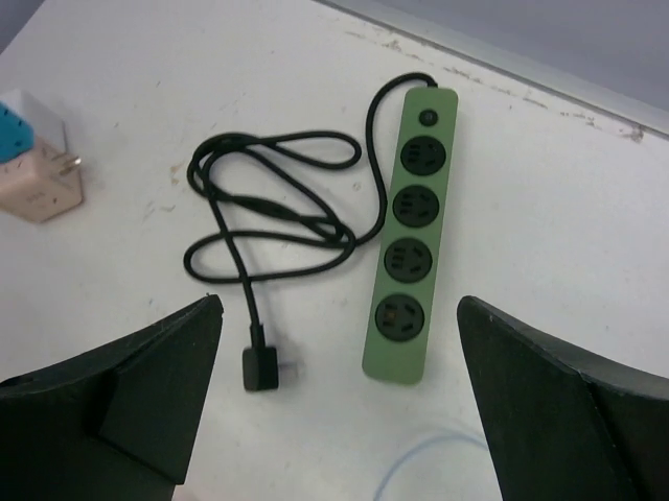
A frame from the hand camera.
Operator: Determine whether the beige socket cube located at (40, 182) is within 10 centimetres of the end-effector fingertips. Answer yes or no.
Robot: no
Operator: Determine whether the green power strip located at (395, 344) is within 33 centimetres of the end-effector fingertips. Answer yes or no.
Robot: yes
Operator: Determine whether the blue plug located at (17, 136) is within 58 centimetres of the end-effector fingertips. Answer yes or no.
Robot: yes
